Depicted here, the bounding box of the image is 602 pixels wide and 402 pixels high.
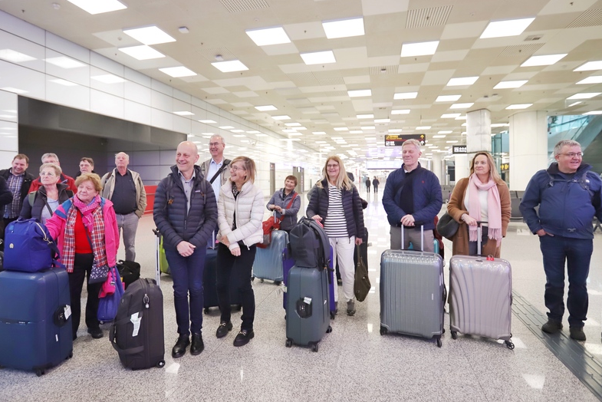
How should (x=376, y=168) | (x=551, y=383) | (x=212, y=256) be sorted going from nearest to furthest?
(x=551, y=383), (x=212, y=256), (x=376, y=168)

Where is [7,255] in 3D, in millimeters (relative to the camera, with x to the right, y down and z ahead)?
(-2128, 393, 2405)

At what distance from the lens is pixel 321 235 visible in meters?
2.89

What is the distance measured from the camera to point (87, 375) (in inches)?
96.3

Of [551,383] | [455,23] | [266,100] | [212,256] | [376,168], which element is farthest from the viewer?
[376,168]

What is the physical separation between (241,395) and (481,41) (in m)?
9.07

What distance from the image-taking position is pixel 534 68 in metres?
9.77

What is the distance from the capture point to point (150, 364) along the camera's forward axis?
8.23 feet

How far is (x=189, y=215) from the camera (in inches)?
107

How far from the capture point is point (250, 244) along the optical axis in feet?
9.38

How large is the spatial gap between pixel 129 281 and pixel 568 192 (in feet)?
13.9

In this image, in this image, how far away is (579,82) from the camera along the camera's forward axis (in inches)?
440

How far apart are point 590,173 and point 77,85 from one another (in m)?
10.5

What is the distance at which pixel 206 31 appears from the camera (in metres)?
7.42

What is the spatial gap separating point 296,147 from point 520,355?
27328 mm

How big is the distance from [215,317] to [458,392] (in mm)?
2384

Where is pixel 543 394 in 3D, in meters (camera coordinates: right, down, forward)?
(1.57, 1.25, 2.17)

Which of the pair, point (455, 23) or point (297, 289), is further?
point (455, 23)

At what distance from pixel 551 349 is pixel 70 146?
17.3 meters

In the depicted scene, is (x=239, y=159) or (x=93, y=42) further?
(x=93, y=42)

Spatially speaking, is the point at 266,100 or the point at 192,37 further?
the point at 266,100

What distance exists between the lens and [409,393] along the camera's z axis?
2.20m

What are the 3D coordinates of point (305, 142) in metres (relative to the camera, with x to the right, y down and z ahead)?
(0.41, -5.31, 29.35)
